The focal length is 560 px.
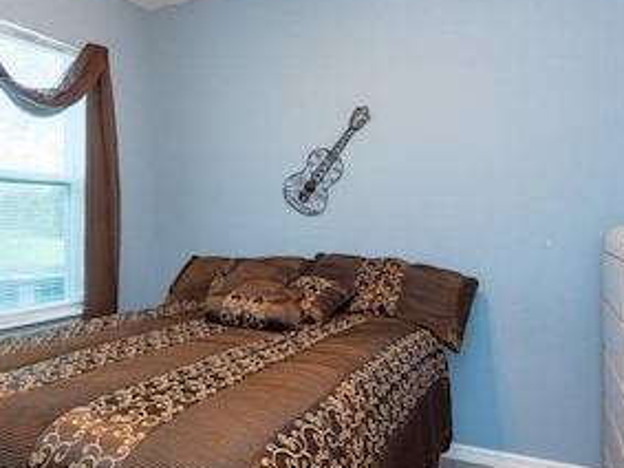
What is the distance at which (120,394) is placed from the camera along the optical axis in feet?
4.42

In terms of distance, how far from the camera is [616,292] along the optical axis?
2157mm

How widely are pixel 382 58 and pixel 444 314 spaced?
1.35 metres

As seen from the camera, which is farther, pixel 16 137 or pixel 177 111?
pixel 177 111

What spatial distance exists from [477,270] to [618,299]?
813 mm

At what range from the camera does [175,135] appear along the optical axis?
11.7 ft

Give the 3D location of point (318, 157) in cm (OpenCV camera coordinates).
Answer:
(1, -43, 316)

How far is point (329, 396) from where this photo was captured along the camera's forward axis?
156 cm

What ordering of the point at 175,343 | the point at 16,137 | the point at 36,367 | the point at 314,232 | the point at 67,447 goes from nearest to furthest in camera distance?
the point at 67,447, the point at 36,367, the point at 175,343, the point at 16,137, the point at 314,232

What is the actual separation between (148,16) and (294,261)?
2.01m

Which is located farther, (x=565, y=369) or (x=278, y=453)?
(x=565, y=369)

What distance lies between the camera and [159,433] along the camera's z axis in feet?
3.76

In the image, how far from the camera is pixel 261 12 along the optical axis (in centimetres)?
329

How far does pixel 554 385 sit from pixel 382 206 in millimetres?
1129

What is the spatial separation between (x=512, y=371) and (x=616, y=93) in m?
1.31

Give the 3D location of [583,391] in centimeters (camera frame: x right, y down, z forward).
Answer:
(115, 70, 273)

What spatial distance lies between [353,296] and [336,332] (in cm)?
47

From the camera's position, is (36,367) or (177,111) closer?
(36,367)

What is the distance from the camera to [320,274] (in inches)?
113

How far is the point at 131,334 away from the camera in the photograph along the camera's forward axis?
2.09m

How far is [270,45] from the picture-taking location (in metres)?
3.27

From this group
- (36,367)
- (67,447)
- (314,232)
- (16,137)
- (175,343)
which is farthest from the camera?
(314,232)

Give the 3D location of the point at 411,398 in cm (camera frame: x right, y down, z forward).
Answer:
(33, 60, 213)
